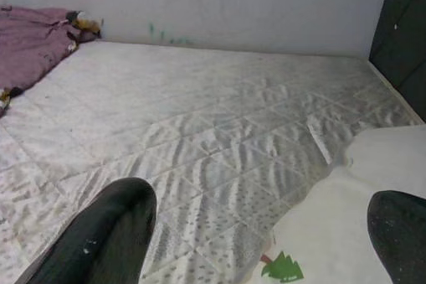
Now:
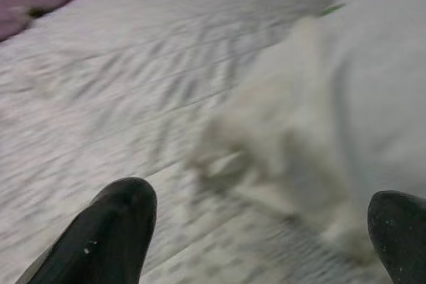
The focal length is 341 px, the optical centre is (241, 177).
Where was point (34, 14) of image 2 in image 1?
[10, 94]
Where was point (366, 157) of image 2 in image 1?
out of view
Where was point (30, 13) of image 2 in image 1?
[6, 95]
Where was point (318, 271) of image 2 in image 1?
out of view
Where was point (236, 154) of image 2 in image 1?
out of view
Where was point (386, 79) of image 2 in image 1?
out of view
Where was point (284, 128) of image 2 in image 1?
out of view
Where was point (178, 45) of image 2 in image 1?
[154, 166]
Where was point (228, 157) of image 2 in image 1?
out of view
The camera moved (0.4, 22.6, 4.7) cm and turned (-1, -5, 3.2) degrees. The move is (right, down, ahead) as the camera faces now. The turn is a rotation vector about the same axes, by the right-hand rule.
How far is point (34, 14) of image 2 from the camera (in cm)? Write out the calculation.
Same point in image 1: (10, 94)
Lens distortion: small
Without the rotation = (10, 94) rotated by (1, 5, -3.2) degrees = (46, 104)
Parallax in y = 104 − 14 = 90 px
Pixels from centre = 104 − 177 = -73 px
Depth = (focal length × move down − pixels from centre × move ahead) / parallax = (341 × 22.6 − (-73) × 4.7) / 90 = (7706.6 − (-343.1)) / 90 = 8049.7 / 90 = 89.4 cm
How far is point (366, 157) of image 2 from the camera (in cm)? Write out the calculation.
Same point in image 1: out of view, so can't triangulate
Depth by eye ≈ 20.3 cm
